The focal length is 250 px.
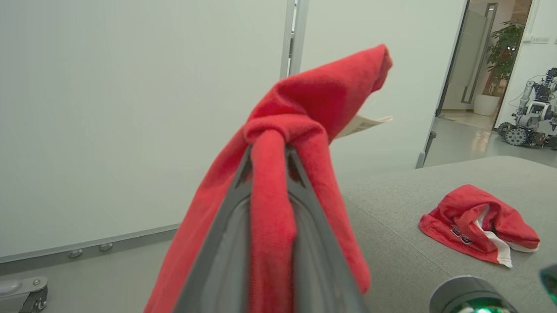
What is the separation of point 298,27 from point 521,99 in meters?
3.70

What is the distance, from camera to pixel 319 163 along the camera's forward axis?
0.09 m

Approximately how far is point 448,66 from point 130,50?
1.46 meters

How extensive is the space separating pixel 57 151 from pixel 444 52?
166.0cm

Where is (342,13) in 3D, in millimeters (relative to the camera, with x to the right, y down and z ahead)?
(236, -526, 884)

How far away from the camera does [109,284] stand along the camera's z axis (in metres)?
0.69

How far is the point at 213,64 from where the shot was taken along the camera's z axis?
2.380 feet

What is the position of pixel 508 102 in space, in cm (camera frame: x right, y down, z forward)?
(314.3, -73.4, 340.1)

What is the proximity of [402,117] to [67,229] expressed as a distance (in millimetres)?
1438

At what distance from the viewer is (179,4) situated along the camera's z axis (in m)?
0.62

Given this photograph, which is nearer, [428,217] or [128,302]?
[428,217]

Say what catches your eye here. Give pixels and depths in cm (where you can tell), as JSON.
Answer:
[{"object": "white tag", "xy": [361, 123]}, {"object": "seat", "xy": [408, 257], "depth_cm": 50.9}, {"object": "garment", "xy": [313, 96], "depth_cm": 10.1}]

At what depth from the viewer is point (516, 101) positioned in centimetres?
331.7

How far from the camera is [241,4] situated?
2.297ft

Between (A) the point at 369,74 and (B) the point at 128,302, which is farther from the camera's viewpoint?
(B) the point at 128,302

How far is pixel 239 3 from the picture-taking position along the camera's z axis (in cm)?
69.6

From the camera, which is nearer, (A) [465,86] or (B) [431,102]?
(B) [431,102]

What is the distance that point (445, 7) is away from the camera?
3.764 ft
